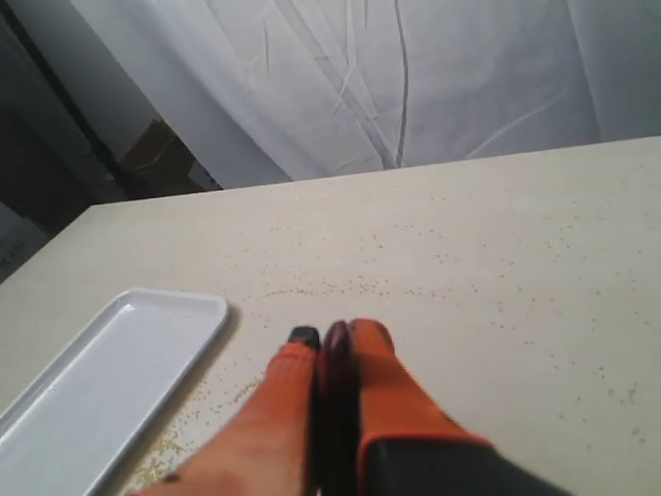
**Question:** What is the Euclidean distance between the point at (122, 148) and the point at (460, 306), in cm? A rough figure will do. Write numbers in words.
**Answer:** One hundred one centimetres

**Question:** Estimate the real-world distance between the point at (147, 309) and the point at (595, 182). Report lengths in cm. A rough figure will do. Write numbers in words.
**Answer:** Forty-two centimetres

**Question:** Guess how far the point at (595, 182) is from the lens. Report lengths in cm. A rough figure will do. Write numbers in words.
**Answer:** Thirty-seven centimetres

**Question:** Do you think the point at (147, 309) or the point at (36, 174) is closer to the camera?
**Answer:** The point at (147, 309)

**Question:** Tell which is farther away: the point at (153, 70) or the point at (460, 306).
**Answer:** The point at (153, 70)

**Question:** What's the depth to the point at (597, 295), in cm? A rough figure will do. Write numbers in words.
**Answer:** Twenty-nine centimetres

